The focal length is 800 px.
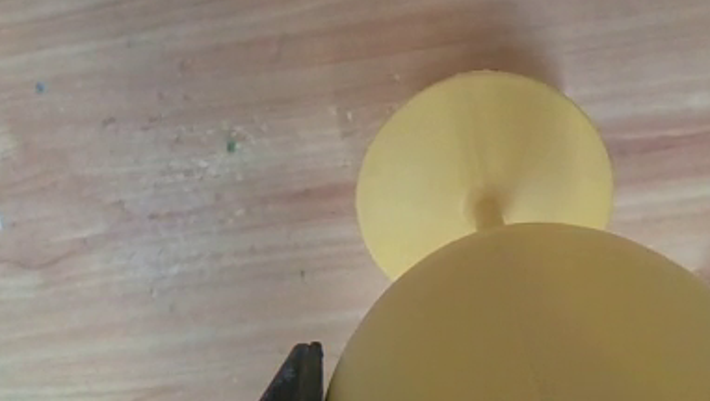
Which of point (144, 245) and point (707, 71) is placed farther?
point (144, 245)

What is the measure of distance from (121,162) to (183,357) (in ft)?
0.263

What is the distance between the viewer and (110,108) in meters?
0.276

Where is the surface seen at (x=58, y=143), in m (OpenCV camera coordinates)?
(-0.103, -0.019, 0.281)

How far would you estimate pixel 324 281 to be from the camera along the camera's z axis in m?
0.296

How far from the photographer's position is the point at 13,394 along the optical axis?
0.317m

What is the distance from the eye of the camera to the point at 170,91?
0.274m

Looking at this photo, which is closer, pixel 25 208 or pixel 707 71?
pixel 707 71

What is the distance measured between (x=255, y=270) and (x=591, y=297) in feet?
0.663

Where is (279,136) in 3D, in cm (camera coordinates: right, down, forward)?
(-2.6, -2.2, 27.8)

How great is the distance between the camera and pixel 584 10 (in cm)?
26.1

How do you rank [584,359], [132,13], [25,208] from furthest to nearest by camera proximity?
[25,208] > [132,13] > [584,359]

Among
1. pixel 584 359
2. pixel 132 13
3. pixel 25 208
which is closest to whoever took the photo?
pixel 584 359

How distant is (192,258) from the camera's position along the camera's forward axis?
0.294 metres

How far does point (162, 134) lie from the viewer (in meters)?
0.279

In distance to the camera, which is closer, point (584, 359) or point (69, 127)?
point (584, 359)

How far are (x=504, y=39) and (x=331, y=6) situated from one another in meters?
0.057

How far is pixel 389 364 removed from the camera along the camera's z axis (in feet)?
0.343

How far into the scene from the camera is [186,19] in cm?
26.5

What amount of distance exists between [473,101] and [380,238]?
0.046 m

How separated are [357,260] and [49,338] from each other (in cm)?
12.4

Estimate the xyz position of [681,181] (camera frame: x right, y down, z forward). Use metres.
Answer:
(0.115, -0.007, 0.280)

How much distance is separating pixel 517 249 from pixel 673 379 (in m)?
0.040
